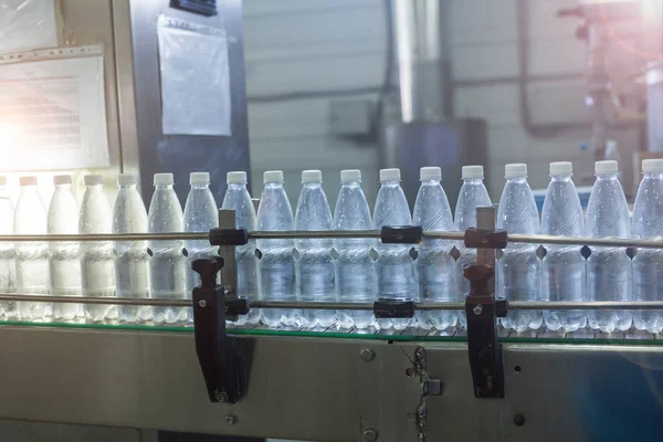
1. What's the distance between the dark metal bracket at (214, 314) and the clear plastic bottle at (608, 258)?
A: 0.79 metres
B: 0.53 metres
C: 1.78 metres
D: 1.18 metres
B: 0.53 metres
2. Please determine whether point (41, 223) is closer to the camera than the dark metal bracket at (214, 314).
A: Yes
B: No
B: No
3. How far is the metal clamp at (485, 308) away from point (44, 252)?
A: 1.75 metres
B: 2.71 metres
C: 0.74 metres
D: 1.14 metres
C: 0.74 metres
4. Next, the distance between point (41, 223) and point (430, 259).
A: 0.65 metres
B: 0.46 metres
A: 0.65 metres
